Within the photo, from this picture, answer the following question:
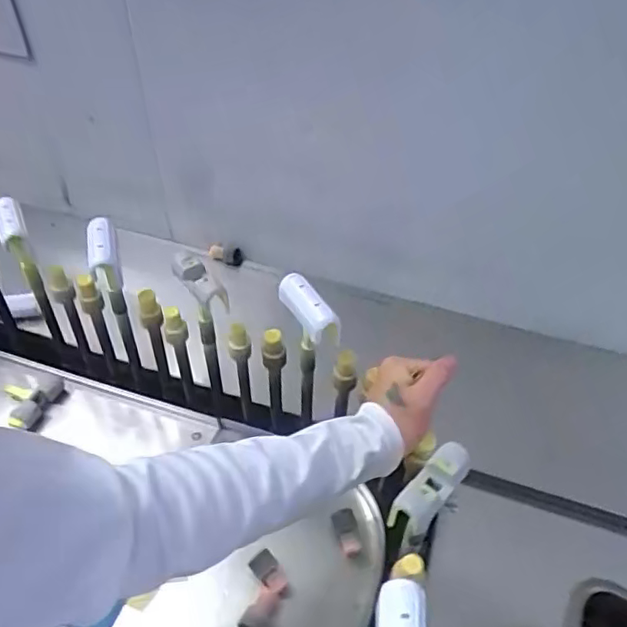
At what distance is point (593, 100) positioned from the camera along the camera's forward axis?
1.870 feet

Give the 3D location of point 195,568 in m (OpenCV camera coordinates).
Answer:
(-0.086, 0.186, 0.439)

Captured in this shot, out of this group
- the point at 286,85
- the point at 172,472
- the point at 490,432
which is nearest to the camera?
the point at 172,472

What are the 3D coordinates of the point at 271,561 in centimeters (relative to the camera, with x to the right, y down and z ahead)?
(-4.4, 25.9, 62.9)

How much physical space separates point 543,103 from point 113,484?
1.595 feet

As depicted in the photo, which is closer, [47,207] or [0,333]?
[0,333]

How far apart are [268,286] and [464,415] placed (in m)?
0.397

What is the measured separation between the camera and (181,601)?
2.009ft

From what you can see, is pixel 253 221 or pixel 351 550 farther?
pixel 253 221

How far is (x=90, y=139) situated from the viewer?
0.899 m

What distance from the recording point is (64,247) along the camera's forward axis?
104.9 centimetres

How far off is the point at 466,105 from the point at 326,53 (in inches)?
7.64

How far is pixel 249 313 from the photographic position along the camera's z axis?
1.083m

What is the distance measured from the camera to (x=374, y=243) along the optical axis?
836mm

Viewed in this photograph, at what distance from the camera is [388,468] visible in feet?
1.688

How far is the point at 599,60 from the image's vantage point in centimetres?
52.1

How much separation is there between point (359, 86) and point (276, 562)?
47.2cm

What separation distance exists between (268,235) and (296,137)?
11.35 inches

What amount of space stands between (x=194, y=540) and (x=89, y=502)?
0.345ft

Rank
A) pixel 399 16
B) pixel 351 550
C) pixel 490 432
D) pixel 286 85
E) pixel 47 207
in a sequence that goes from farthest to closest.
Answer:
pixel 47 207 > pixel 490 432 > pixel 351 550 > pixel 286 85 > pixel 399 16

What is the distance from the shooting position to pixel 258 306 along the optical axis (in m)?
1.061

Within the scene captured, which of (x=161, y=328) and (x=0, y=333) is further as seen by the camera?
(x=0, y=333)

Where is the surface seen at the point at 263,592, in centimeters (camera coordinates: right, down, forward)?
(-5.2, 28.7, 61.8)
